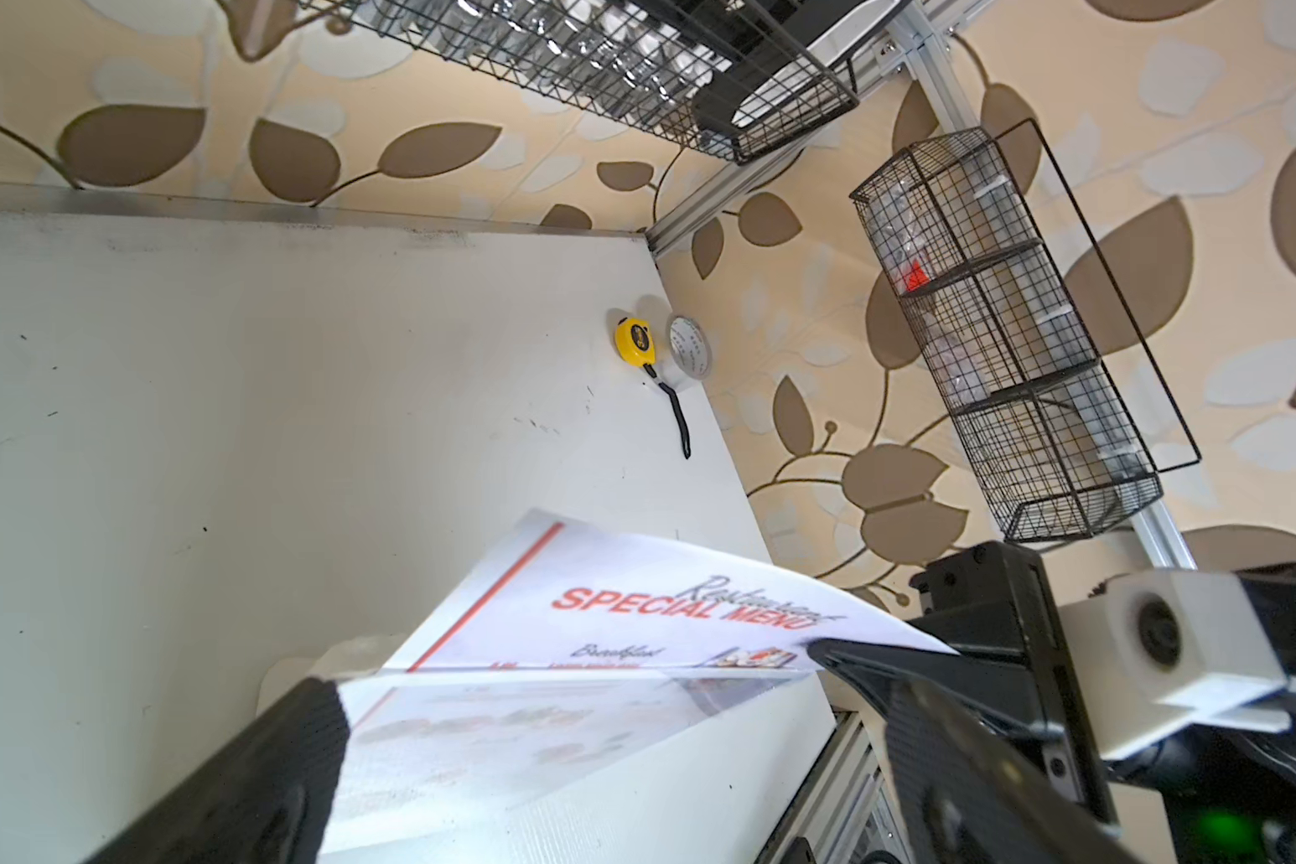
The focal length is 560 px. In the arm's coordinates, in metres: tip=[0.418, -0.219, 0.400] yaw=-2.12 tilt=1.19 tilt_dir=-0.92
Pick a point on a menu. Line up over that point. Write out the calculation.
Menu: pixel (685, 610)
Going straight down, the gripper lands at: (191, 761)
Offset right in the picture ~ 0.060 m
Offset up in the picture ~ 0.030 m
Picture right, in the arm's axes = (cos(yaw), sin(yaw)) = (cos(-2.12), sin(-2.12)) = (-0.522, -0.853)
Picture up, in the arm's axes = (-sin(yaw), cos(yaw)) = (0.853, -0.522)
Move = offset right * picture right + offset up * picture up = 0.060 * (-0.522, -0.853) + 0.030 * (0.853, -0.522) = (-0.006, -0.067) m
Target = tip + move = (0.418, -0.219) + (-0.006, -0.067) = (0.412, -0.286) m
Distance to move = sqrt((-0.006)**2 + (-0.067)**2) = 0.067 m
Lined up already (within 0.02 m)? 0.067 >= 0.02, so no
